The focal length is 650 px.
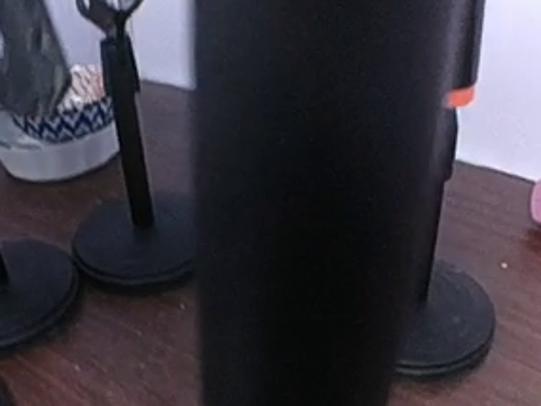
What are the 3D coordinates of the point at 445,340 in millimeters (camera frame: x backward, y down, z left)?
(-364, 79, -103)

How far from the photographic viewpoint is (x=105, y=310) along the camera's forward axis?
0.417m

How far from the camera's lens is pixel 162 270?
42.9 cm

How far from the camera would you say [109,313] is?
1.359ft

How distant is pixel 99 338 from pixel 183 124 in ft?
1.040

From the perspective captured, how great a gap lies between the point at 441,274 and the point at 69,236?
0.284m

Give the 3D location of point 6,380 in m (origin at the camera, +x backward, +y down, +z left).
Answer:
(-0.362, 0.106, 0.163)

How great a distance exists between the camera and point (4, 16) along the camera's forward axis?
13.6 centimetres

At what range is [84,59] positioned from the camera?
30.68 inches

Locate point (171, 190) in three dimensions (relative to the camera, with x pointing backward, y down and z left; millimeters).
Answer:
(-548, -11, 84)

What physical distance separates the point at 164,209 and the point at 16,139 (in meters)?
0.178

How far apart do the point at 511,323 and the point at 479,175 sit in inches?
7.71

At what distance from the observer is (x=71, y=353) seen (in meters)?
0.381

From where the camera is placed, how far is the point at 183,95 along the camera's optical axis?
724 mm

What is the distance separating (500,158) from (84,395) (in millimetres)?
438

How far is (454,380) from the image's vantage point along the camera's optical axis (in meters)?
0.358

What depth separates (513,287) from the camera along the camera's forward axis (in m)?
0.429
